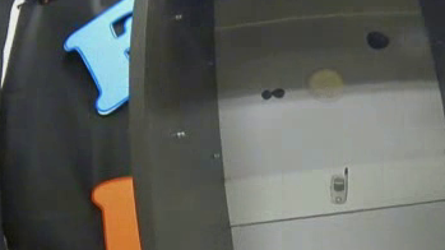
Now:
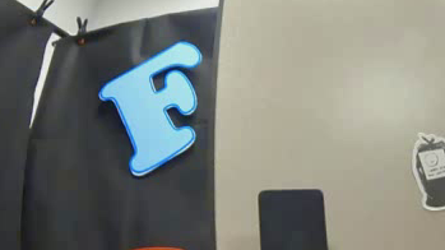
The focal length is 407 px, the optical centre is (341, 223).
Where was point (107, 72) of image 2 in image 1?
[71, 24]
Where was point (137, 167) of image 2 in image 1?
[102, 107]
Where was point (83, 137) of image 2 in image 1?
[51, 86]
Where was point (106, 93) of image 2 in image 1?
[71, 44]
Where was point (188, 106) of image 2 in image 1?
hidden
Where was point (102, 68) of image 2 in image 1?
[66, 21]
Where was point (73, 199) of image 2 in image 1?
[46, 145]
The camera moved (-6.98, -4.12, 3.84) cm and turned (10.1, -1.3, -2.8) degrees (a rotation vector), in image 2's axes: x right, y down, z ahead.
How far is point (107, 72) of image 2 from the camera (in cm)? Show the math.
In image 1: (71, 24)
Lens distortion: too large to triangulate
Depth by eye ≈ 78.3 cm
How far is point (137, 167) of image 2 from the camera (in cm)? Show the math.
In image 1: (102, 107)
Lens distortion: too large to triangulate
Depth by eye ≈ 75.2 cm
